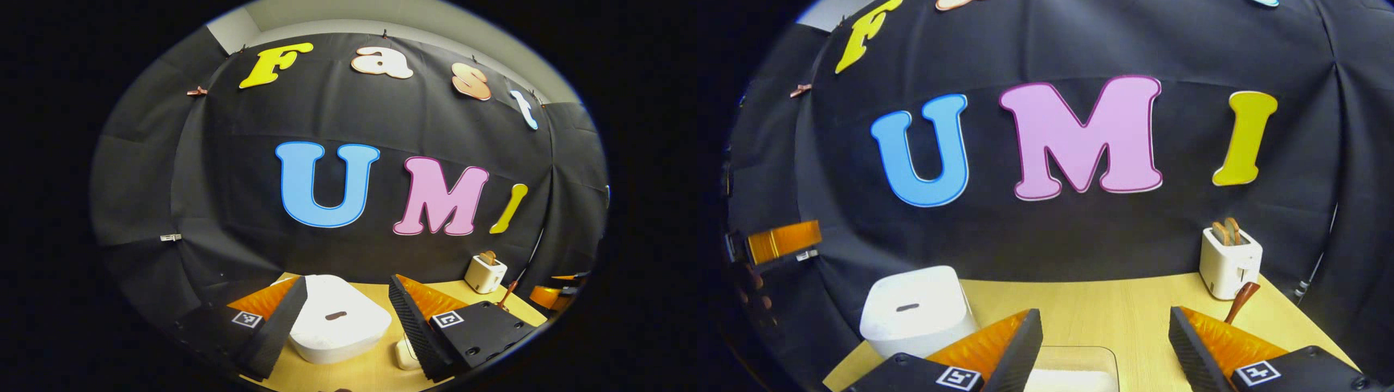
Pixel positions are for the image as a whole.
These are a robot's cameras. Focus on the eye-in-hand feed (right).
How distant is the point at (989, 323) from the white toaster @ (1230, 260)? No need to be exact.

63 centimeters.

100 centimeters: is the white toaster @ (1230, 260) farther than that from the camera? Write 1 for yes and 0 for no.

0

How far are the point at (927, 320) and the point at (1154, 226) from each other? No need to be exact.

58 centimeters.

What distance separates the point at (948, 206) from the camera? No need to be exact.

66 centimeters.

what is distance between the point at (1115, 78) and the point at (948, 206)
No need to be exact.

54 centimeters.

I'm checking: the point at (989, 323) further than 30 centimeters from the camera? Write 1 for yes and 0 for no.

1

